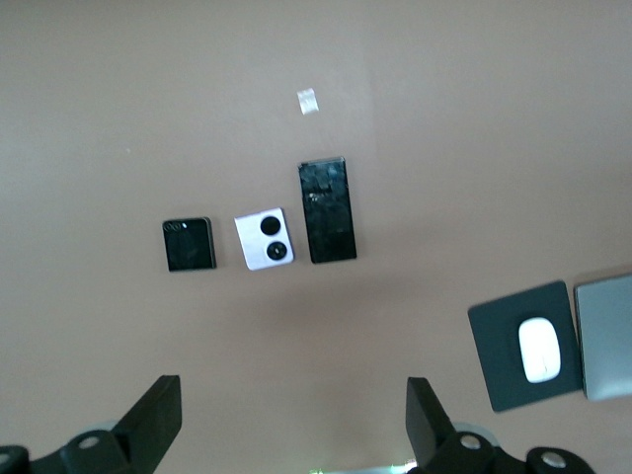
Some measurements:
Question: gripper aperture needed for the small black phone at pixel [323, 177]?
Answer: 71 millimetres

